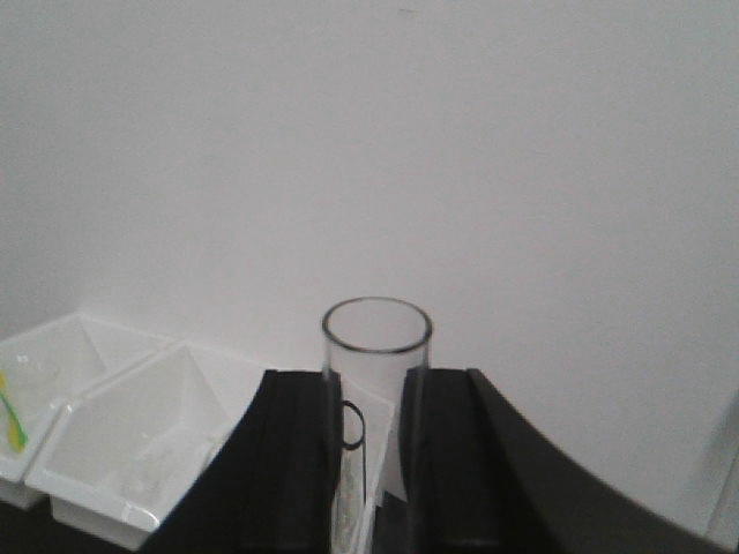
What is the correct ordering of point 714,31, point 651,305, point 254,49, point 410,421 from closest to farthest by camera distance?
point 410,421, point 714,31, point 651,305, point 254,49

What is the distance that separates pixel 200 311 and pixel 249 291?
0.250 feet

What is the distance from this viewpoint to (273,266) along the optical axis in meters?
0.668

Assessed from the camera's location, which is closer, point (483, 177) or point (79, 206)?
point (483, 177)

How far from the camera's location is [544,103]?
1.816 feet

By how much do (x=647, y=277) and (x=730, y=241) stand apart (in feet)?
0.253

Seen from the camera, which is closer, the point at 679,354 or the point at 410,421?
the point at 410,421

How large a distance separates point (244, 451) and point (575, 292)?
54.2 centimetres

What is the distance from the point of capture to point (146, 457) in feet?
2.123

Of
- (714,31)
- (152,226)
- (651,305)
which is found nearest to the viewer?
(714,31)

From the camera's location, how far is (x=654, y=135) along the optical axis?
534 mm

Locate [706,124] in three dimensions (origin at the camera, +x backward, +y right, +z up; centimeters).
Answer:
(-52.2, 30.5, 12.2)

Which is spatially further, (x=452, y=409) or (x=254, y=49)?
(x=254, y=49)

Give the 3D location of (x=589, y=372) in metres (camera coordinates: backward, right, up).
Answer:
(-0.592, 0.227, -0.117)

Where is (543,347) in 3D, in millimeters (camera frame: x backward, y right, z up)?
(-600, 183, -94)

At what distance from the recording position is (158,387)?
26.22 inches

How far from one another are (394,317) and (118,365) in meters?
0.695

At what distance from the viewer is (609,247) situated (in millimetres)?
564

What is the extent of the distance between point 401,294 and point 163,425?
32.7cm

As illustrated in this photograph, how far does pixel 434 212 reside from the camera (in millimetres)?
603

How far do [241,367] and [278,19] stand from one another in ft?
1.323

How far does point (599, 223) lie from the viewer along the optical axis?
0.562 m

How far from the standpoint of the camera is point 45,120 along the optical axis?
715 mm
